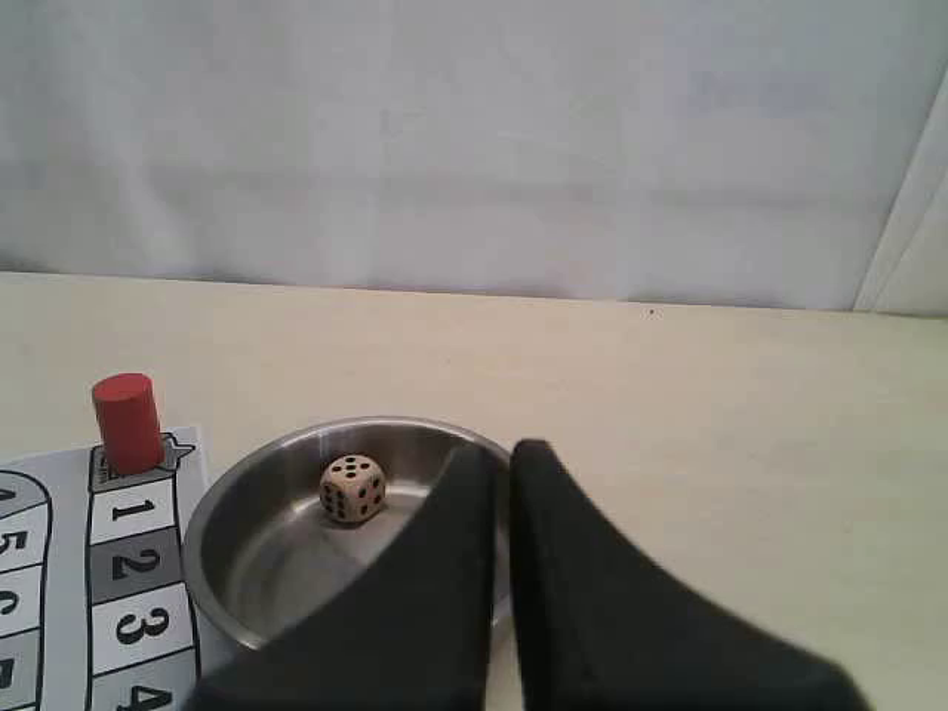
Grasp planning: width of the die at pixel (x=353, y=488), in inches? Maybe 1.6 inches.
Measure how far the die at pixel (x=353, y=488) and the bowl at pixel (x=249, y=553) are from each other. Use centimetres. It comes to 6.4 centimetres.
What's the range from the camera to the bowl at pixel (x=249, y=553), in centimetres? Estimated at 39.5 centimetres.
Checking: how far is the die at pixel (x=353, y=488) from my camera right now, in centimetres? Estimated at 41.6 centimetres.
